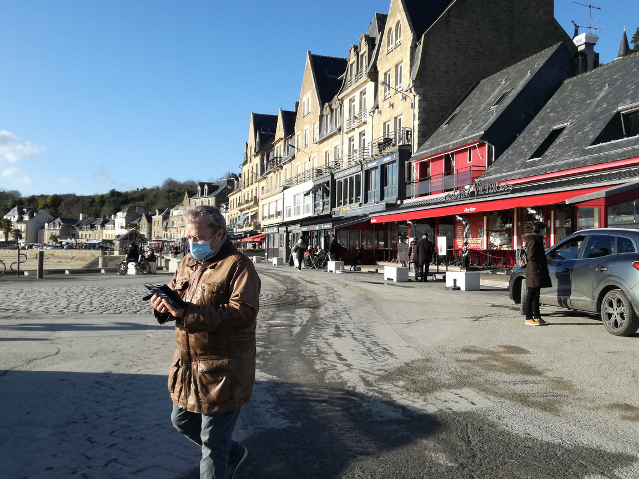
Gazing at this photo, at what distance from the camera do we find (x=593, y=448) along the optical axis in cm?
415

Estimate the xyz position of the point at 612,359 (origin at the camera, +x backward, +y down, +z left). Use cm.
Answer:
(-709, 142, -347)

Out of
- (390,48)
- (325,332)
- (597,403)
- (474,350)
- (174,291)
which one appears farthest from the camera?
(390,48)

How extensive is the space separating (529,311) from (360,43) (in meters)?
34.8

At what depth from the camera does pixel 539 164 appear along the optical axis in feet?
71.6

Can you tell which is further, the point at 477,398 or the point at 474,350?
the point at 474,350

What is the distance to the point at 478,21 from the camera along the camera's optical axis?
32629mm

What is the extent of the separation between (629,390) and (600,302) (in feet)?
12.2

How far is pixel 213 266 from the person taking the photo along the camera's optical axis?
327 centimetres

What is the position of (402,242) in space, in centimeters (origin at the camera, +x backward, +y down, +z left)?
(-2929, 13, -404)

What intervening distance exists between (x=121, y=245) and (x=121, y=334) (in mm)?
56497

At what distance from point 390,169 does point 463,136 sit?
755 cm

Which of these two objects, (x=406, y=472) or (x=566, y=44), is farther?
(x=566, y=44)

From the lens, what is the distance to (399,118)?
35.0 meters

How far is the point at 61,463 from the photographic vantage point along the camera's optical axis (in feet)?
12.7

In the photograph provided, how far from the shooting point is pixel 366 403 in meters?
5.31

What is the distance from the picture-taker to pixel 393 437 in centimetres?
437

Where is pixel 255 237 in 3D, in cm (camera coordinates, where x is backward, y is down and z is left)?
(-6238, -18, 667)

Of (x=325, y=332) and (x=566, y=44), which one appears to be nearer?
(x=325, y=332)

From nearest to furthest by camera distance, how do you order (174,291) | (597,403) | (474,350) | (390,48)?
(174,291)
(597,403)
(474,350)
(390,48)

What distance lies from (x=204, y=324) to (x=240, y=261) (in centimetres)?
40

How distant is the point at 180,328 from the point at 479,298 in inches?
489

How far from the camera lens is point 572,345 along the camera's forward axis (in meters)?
8.03
